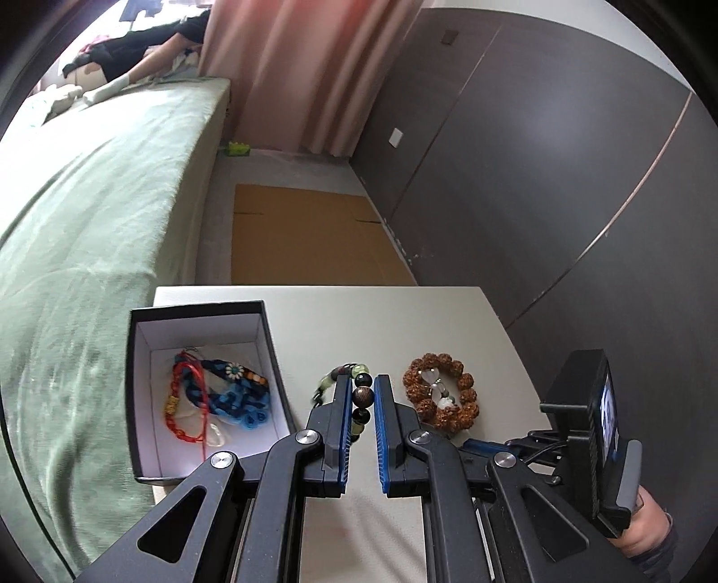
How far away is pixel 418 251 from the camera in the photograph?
1070 millimetres

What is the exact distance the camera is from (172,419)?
15.8 centimetres

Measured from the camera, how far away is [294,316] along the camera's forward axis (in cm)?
26.4

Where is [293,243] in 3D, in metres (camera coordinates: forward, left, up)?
(0.975, 0.248, 0.251)

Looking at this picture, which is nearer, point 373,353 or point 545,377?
point 373,353

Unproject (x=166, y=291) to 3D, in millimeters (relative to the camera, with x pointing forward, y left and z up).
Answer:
(221, 189, 20)

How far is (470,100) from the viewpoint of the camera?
72.5cm

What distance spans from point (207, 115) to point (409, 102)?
2.989 ft

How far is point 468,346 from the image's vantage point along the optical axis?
32.6cm

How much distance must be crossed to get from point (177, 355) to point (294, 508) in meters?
0.182

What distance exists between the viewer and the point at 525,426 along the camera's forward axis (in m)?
0.280

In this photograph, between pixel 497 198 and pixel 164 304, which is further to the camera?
pixel 497 198

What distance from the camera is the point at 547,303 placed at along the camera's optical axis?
605 mm

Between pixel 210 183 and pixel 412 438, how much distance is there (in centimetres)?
132.9

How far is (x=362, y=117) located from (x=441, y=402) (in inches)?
62.51

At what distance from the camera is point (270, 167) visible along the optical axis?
1255 mm

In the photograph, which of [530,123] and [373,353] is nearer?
[373,353]

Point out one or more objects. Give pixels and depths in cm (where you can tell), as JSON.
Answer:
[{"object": "red cord bracelet", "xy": [189, 404]}, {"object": "brown seed-bead bracelet", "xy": [441, 393]}, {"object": "green bed", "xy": [90, 224]}, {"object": "white bench", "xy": [359, 323], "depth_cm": 28.8}, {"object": "black box", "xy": [265, 332], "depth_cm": 17.9}]
